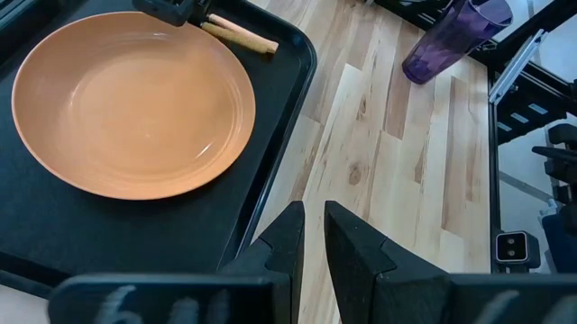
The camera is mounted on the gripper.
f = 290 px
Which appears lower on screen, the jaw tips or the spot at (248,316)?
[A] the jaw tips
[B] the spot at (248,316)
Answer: B
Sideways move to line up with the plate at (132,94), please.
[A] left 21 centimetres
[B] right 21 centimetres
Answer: A
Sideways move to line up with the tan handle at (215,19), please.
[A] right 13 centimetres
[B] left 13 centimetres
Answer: B
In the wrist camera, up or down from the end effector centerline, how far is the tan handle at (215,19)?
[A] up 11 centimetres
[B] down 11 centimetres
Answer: A
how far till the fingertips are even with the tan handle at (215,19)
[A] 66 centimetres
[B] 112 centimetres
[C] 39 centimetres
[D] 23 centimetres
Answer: C
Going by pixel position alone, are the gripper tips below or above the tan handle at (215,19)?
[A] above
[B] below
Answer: B
